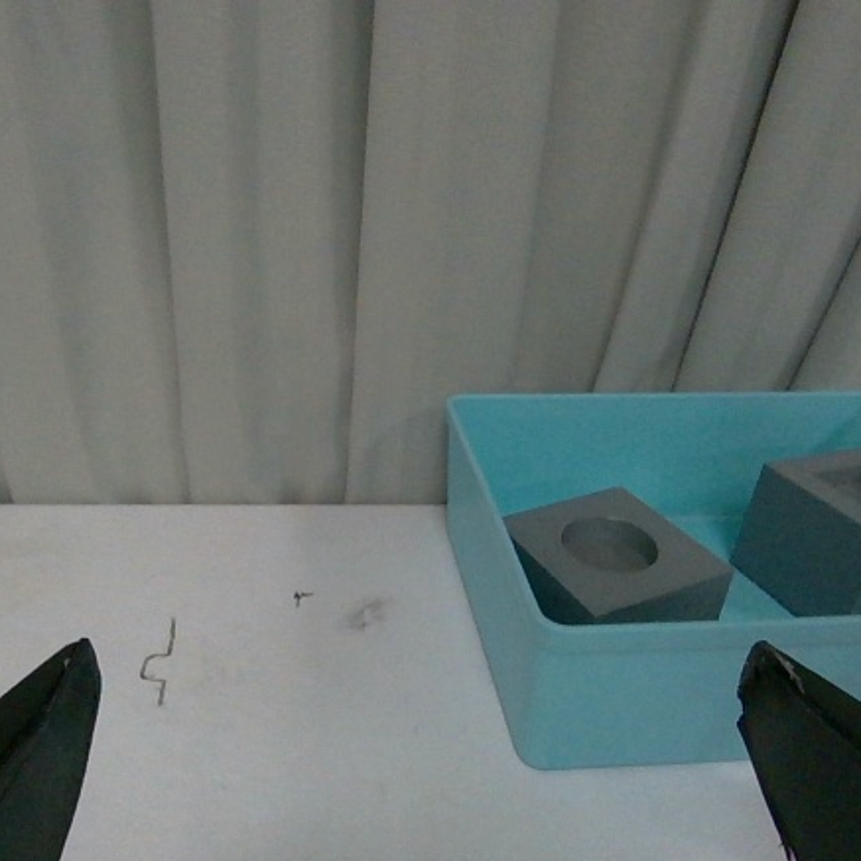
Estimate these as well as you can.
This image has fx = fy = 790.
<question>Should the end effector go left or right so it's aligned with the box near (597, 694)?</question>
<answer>I'd say right.</answer>
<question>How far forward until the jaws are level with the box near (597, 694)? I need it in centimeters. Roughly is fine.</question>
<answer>Something like 19cm.</answer>
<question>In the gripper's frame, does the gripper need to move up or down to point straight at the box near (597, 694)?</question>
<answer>Move the gripper down.</answer>
